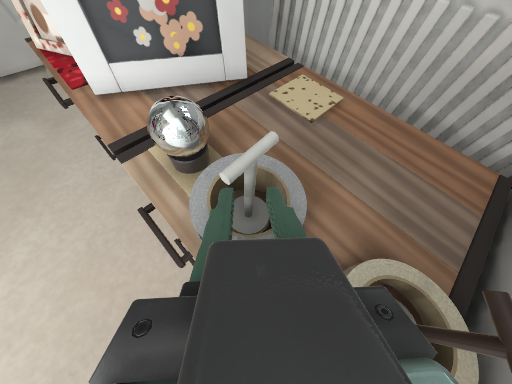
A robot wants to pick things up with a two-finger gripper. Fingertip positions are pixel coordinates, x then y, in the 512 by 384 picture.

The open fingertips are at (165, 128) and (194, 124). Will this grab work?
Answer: No

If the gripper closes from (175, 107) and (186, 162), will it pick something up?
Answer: Yes

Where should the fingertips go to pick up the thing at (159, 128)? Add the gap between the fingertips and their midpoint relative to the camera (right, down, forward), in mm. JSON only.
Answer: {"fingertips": [[137, 139], [218, 118]], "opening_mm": 90, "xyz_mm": [-84, -71, 211]}

